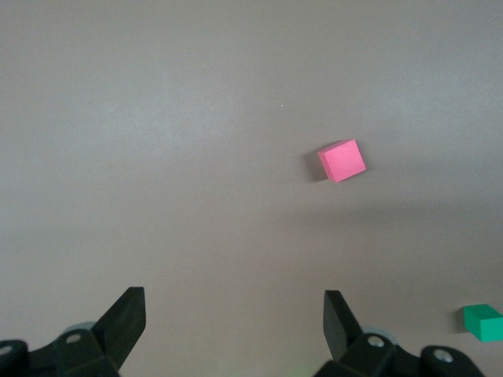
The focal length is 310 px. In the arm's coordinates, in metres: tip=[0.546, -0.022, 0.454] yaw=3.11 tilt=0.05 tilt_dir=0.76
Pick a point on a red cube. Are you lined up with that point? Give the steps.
Red cube: at (343, 160)
Spot straight below the gripper: (256, 195)
Gap right in the picture ≈ 0.157 m
Gap up in the picture ≈ 0.067 m
Picture right, in the arm's axes = (cos(yaw), sin(yaw)) = (cos(3.11), sin(3.11)) = (-1.000, 0.032)
Picture up, in the arm's axes = (-sin(yaw), cos(yaw)) = (-0.032, -1.000)
Move = gap right × picture right + gap up × picture up = 0.157 × (-1.000, 0.032) + 0.067 × (-0.032, -1.000) = (-0.159, -0.062) m
Target = tip + move = (0.546, -0.022) + (-0.159, -0.062) = (0.387, -0.084) m
Distance to move = √((-0.159)² + (-0.062)²) = 0.171 m
Lined up (within 0.02 m)? 0.171 ≥ 0.02, so no
